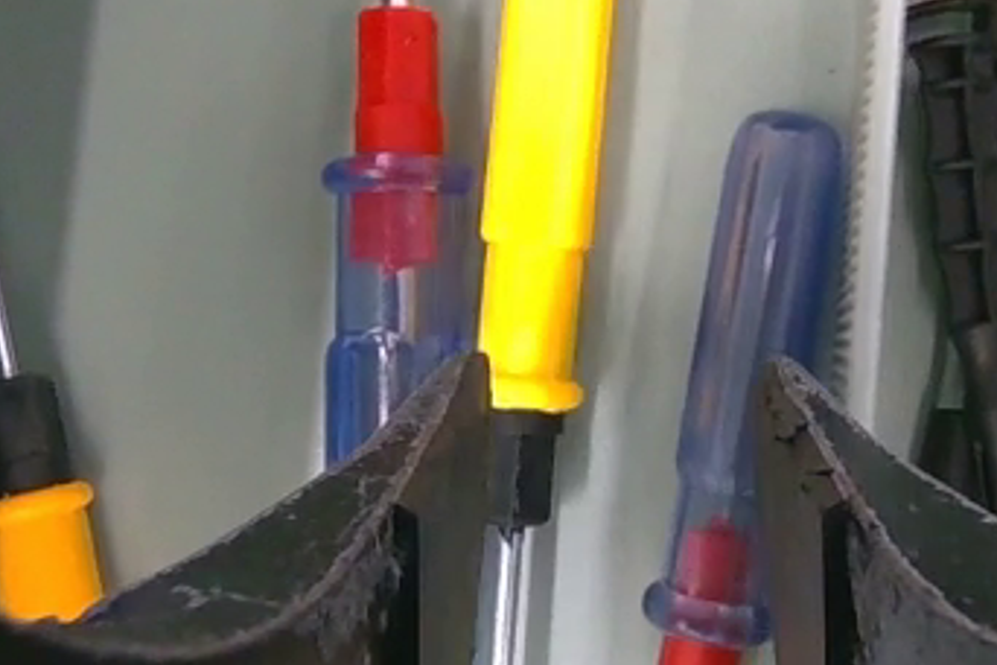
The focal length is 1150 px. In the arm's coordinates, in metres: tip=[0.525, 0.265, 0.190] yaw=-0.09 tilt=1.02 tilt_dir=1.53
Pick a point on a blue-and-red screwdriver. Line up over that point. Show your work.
Blue-and-red screwdriver: pixel (750, 290)
Spot straight below the gripper: (641, 387)
Offset right in the image ~ 0.018 m
Offset up in the image ~ 0.014 m
Image right, in the arm's axes = (cos(yaw), sin(yaw)) = (cos(-0.09), sin(-0.09)) = (0.996, -0.090)
Image up, in the arm's axes = (-sin(yaw), cos(yaw)) = (0.090, 0.996)
Move = offset right * image right + offset up * image up = 0.018 * (0.996, -0.090) + 0.014 * (0.090, 0.996) = (0.019, 0.012) m
Target = tip + move = (0.525, 0.265) + (0.019, 0.012) = (0.544, 0.277) m
Length of the move = sqrt(0.019**2 + 0.012**2) = 0.022 m
Already lined up (within 0.02 m)? 0.022 >= 0.02, so no
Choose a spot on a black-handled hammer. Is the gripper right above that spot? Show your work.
Black-handled hammer: pixel (992, 217)
Spot straight below the gripper: (641, 387)
Offset right in the image ~ 0.082 m
Offset up in the image ~ 0.042 m
Image right, in the arm's axes = (cos(yaw), sin(yaw)) = (cos(-0.09), sin(-0.09)) = (0.996, -0.090)
Image up, in the arm's axes = (-sin(yaw), cos(yaw)) = (0.090, 0.996)
Move = offset right * image right + offset up * image up = 0.082 * (0.996, -0.090) + 0.042 * (0.090, 0.996) = (0.085, 0.034) m
Target = tip + move = (0.525, 0.265) + (0.085, 0.034) = (0.610, 0.299) m
Length of the move = sqrt(0.085**2 + 0.034**2) = 0.092 m
Lined up (within 0.02 m)? 0.092 >= 0.02, so no
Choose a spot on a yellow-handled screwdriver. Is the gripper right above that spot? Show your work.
Yellow-handled screwdriver: pixel (546, 144)
Spot straight below the gripper: (641, 387)
Offset right in the image ~ -0.012 m
Offset up in the image ~ 0.037 m
Image right, in the arm's axes = (cos(yaw), sin(yaw)) = (cos(-0.09), sin(-0.09)) = (0.996, -0.090)
Image up, in the arm's axes = (-sin(yaw), cos(yaw)) = (0.090, 0.996)
Move = offset right * image right + offset up * image up = -0.012 * (0.996, -0.090) + 0.037 * (0.090, 0.996) = (-0.009, 0.038) m
Target = tip + move = (0.525, 0.265) + (-0.009, 0.038) = (0.516, 0.303) m
Length of the move = sqrt((-0.009)**2 + 0.038**2) = 0.039 m
Lined up (within 0.02 m)? 0.039 >= 0.02, so no
